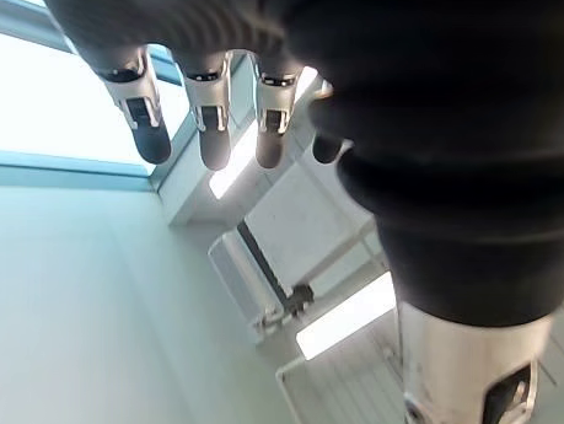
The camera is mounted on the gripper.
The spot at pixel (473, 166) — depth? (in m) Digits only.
0.059
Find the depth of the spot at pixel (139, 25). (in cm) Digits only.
6.6
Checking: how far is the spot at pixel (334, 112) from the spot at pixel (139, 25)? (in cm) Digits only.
3.7
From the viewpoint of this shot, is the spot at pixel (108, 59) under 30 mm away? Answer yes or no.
no
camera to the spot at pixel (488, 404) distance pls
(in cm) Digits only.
9.0
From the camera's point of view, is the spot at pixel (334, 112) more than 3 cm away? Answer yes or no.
yes
